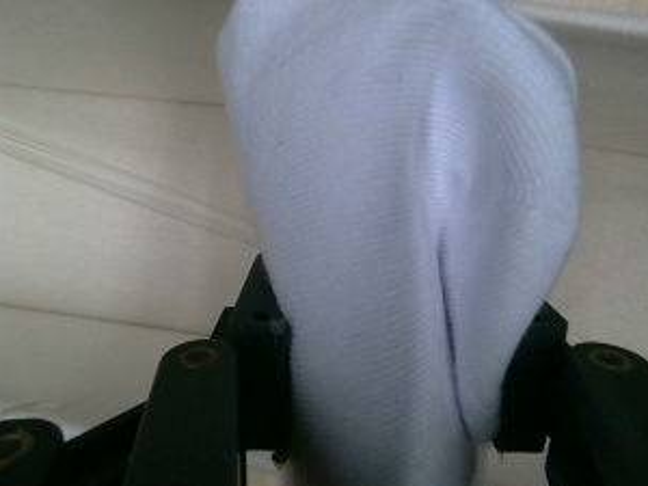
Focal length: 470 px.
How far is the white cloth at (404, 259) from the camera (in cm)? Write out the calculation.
True span ≈ 4.8 cm
Opposite edges: (266, 259), (562, 259)
Span in pixels = 562 - 266 = 296 px
Distance from the camera = focal length × true span / span in pixels = 470 × 4.8 / 296 = 7.6 cm
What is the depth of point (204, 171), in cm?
20.0
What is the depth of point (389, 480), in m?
0.077
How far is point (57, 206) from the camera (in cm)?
20.4
